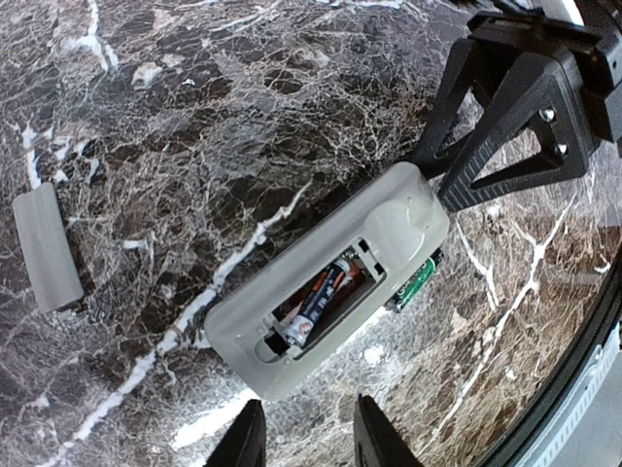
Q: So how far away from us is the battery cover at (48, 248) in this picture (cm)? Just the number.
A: 11.5
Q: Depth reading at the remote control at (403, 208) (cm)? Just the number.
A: 15.2
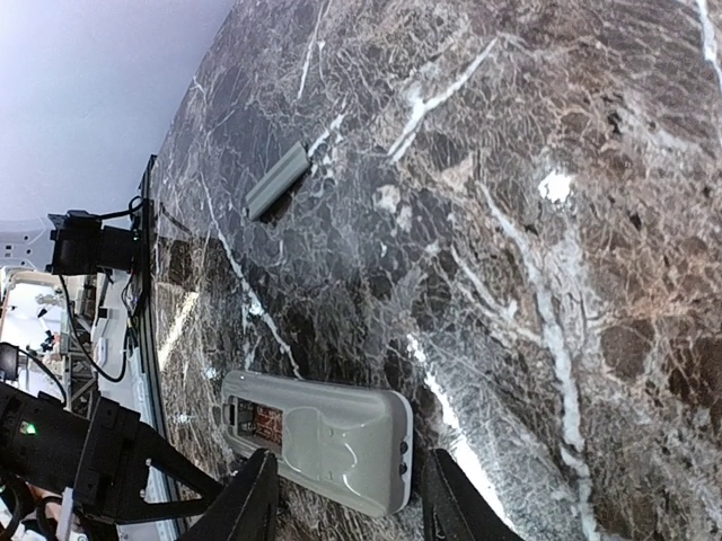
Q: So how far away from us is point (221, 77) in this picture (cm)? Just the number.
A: 39.2
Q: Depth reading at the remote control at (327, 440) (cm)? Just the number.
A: 13.5
